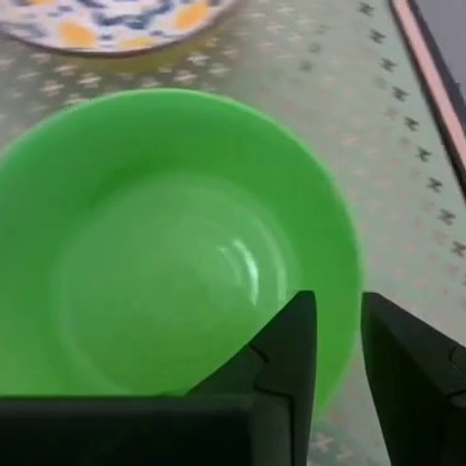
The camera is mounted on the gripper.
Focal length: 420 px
How much do the fingers need to go left or right to get in line with the green bowl at x=157, y=219? (Unit: cm) Round it. Write numbers in words.
left: six centimetres
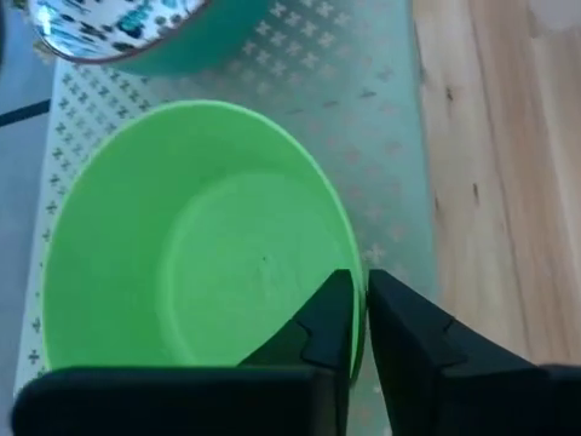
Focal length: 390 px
How much do the fingers need to go left or right to get in line with the plain green bowl at x=203, y=234? (Unit: cm) Round it. Write numbers in words.
left: six centimetres
